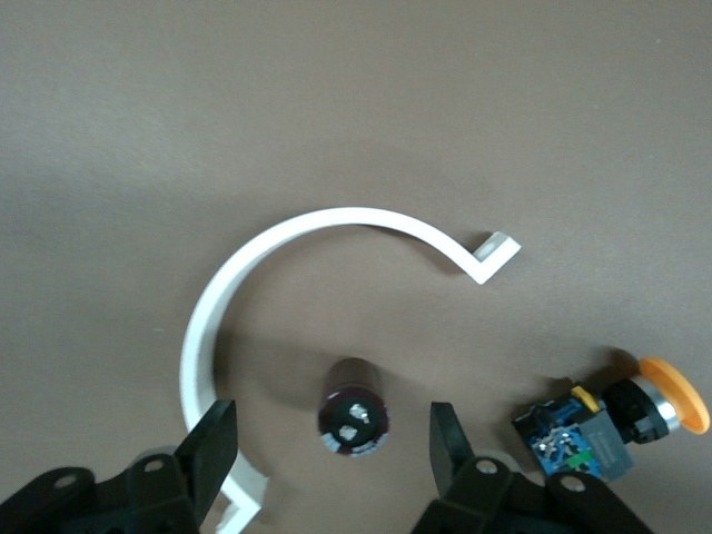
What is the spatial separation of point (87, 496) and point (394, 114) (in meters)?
0.188

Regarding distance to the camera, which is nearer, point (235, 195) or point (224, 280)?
point (224, 280)

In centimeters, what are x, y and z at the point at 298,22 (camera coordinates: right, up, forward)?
(-2.9, 12.0, 20.7)

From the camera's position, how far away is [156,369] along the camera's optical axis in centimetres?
21.8

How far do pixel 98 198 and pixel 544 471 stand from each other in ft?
0.818

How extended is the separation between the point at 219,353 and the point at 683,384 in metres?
0.219

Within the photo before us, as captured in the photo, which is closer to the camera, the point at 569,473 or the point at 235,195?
the point at 569,473

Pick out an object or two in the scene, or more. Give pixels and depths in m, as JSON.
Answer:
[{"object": "white clamp", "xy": [231, 276], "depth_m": 0.190}, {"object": "capacitor", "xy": [354, 406], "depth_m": 0.171}, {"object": "orange-capped switch", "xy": [607, 417], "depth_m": 0.190}]

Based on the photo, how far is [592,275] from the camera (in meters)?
0.214

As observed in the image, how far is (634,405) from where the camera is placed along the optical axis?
0.193m

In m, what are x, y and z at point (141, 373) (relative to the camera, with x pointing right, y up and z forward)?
(-0.111, -0.052, 0.218)

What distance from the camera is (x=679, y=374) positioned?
198 mm

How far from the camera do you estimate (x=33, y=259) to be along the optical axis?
214 mm

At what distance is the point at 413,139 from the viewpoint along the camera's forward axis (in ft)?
0.689

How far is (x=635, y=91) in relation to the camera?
0.208 m

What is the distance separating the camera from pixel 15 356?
217 millimetres

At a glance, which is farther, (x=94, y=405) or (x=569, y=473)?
(x=94, y=405)

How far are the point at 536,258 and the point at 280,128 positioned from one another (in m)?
0.141
